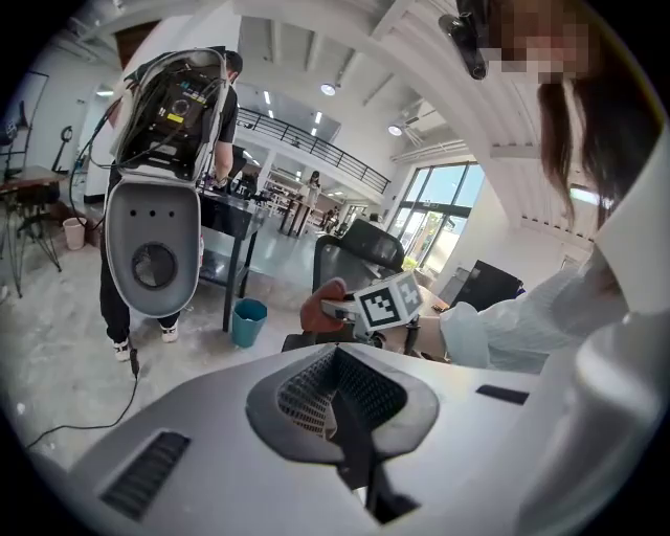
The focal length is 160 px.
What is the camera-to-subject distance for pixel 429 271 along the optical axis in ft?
13.897

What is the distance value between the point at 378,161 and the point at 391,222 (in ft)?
8.836

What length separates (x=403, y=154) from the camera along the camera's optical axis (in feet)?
17.645

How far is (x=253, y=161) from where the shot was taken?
16.654ft

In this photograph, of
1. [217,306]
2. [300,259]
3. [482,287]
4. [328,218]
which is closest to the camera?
[482,287]

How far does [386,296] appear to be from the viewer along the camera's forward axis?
217 millimetres

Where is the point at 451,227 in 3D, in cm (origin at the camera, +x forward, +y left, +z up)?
(395.9, -343.6, 117.7)

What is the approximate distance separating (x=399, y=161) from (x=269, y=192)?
5524 millimetres

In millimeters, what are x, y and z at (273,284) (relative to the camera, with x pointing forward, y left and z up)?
(1492, 598, -163)

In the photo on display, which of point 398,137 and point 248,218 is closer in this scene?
point 248,218

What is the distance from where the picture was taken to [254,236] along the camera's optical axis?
1.222 metres

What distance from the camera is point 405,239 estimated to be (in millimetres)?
5404

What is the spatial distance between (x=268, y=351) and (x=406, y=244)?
540.8cm

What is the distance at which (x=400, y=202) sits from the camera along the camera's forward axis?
602.5 cm

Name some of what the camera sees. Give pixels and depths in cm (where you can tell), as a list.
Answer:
- backpack rig [168, 156]
- cloth [315, 315]: 34.0 cm
- blue bin [250, 321]: 90.1 cm

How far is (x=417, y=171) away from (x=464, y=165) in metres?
2.052

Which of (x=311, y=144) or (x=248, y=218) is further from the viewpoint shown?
(x=311, y=144)

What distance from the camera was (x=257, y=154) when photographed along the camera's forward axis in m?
5.130
